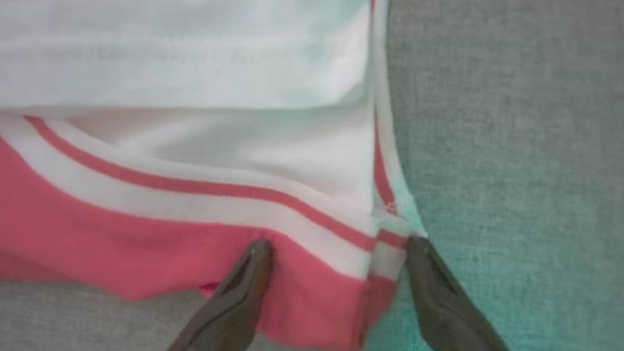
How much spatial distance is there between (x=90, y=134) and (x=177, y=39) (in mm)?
40

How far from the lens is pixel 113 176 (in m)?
0.10

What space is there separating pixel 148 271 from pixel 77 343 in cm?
4.3

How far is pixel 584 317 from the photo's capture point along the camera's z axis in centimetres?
8.5

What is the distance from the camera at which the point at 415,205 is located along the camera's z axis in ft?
0.32

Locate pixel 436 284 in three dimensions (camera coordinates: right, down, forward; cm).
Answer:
(3.0, 2.6, 7.8)

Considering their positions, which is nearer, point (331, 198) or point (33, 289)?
point (331, 198)

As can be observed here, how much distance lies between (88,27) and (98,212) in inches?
2.19

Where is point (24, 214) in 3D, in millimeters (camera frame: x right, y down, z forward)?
(-90, 12, 109)

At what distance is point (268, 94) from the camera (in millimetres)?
97

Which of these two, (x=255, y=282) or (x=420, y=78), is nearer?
(x=255, y=282)

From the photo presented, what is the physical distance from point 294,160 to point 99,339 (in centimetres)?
9.0

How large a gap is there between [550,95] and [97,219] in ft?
0.45

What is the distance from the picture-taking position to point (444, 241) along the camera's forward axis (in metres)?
0.10

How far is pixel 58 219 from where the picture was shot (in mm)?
106

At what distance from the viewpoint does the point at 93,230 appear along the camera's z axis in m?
0.10

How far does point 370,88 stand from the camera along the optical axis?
3.98 inches

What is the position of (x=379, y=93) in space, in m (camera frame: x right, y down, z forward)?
(0.020, -0.024, 0.103)

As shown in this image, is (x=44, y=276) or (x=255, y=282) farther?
(x=44, y=276)

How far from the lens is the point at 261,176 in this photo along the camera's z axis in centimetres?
9.9

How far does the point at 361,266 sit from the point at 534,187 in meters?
0.06
